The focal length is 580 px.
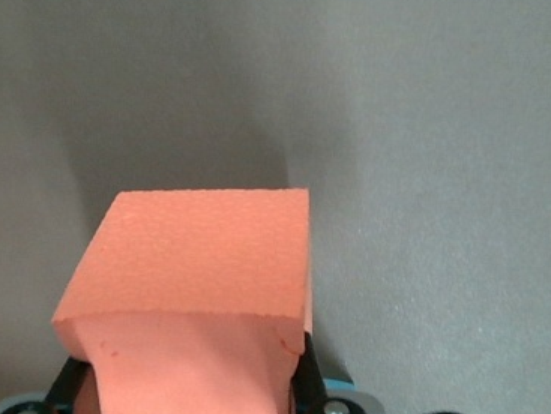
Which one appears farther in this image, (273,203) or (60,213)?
(60,213)

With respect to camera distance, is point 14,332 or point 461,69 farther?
point 14,332

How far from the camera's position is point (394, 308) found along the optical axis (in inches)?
8.40

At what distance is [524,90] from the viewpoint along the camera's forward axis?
191 mm

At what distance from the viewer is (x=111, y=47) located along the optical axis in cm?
19.3

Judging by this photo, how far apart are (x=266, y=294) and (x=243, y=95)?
0.290ft

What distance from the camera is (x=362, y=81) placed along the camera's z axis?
0.192 meters

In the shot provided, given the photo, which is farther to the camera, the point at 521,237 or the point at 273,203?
the point at 521,237

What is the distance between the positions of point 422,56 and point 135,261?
0.115m

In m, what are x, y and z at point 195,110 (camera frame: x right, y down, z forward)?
(-0.028, -0.033, 0.197)

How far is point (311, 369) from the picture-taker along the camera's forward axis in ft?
0.459

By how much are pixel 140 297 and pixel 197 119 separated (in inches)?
3.42

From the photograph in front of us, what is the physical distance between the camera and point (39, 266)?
0.706 feet

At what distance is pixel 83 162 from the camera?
20.4 centimetres

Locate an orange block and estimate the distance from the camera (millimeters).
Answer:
[200, 305], 125 millimeters

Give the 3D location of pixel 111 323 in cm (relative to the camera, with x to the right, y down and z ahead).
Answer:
(-3.5, 2.5, 12.5)

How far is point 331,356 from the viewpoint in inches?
8.63

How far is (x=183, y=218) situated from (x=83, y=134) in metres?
0.072
